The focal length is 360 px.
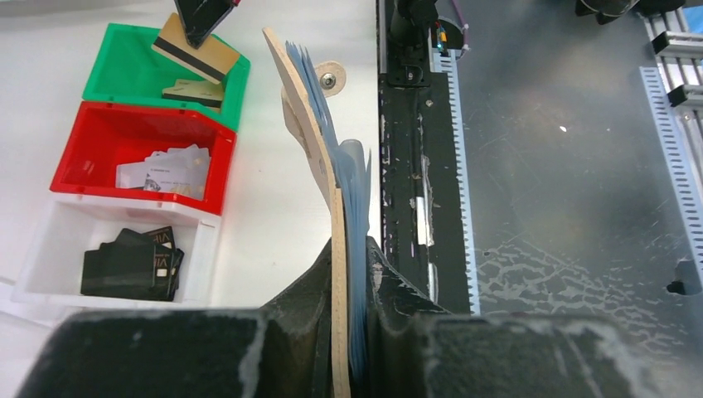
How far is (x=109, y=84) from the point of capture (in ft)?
1.51

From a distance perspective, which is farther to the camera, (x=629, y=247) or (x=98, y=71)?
(x=629, y=247)

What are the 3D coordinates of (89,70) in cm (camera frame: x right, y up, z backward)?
(-40.6, 19.6, -53.8)

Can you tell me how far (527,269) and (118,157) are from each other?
584 mm

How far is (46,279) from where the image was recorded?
0.40 metres

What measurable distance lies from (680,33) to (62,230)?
1.00 meters

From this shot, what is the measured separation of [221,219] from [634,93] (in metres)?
0.71

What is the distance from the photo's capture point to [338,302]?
0.284 feet

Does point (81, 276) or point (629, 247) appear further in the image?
point (629, 247)

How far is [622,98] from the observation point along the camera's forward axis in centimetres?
60.8

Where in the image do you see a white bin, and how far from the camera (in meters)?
[36, 249], 0.387 meters

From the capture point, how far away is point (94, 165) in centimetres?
44.3

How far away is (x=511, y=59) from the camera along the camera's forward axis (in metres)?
0.61

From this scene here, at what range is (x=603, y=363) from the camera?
0.03 meters

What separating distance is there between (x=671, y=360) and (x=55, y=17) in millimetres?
1031

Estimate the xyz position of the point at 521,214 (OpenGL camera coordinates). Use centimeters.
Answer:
(24.0, -2.1, -52.3)

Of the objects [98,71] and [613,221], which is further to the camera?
[613,221]

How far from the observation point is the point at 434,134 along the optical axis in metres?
0.55

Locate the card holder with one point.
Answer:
(312, 140)
